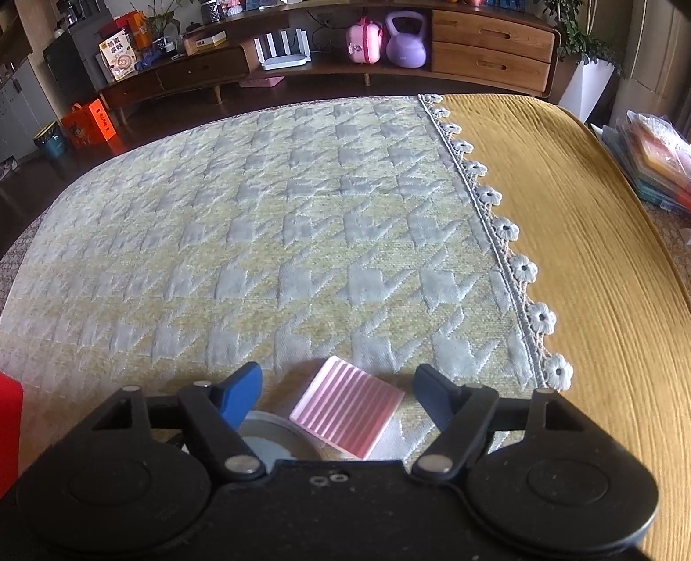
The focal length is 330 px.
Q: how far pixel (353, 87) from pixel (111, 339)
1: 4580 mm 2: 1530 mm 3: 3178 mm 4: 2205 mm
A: 2
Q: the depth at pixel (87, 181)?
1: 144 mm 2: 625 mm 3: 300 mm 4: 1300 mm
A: 3
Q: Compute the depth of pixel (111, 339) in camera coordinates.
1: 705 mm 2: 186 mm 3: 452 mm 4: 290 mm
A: 2
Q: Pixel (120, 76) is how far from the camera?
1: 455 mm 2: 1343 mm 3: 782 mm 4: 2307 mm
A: 2
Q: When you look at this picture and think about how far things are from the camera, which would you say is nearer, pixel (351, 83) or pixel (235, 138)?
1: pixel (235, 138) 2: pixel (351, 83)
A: 1
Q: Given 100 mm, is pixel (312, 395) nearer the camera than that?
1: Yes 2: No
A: 2
